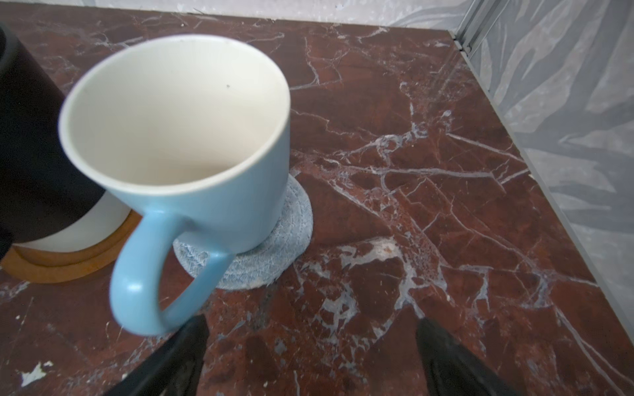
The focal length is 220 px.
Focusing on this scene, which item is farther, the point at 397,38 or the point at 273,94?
the point at 397,38

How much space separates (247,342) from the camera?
147 millimetres

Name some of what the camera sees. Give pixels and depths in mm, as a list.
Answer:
- grey-blue coaster [274, 253]: 167 mm

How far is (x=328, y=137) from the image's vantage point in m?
0.234

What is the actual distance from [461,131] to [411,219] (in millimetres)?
133

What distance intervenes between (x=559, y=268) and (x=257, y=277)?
0.250 m

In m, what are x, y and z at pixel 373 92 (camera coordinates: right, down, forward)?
(0.079, -0.122, 0.272)

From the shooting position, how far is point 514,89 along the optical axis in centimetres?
32.6

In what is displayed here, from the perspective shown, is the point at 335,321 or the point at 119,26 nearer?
the point at 335,321

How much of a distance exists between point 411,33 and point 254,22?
0.236 m

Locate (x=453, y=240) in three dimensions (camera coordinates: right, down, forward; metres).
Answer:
(0.124, 0.033, 0.191)

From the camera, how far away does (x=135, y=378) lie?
2.49 inches

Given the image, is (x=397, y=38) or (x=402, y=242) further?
(x=397, y=38)

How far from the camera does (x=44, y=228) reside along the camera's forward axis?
0.125 meters

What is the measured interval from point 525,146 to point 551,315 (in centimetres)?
23.7

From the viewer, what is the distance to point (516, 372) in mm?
151

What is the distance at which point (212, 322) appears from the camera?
150mm

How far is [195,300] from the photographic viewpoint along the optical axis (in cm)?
9.0
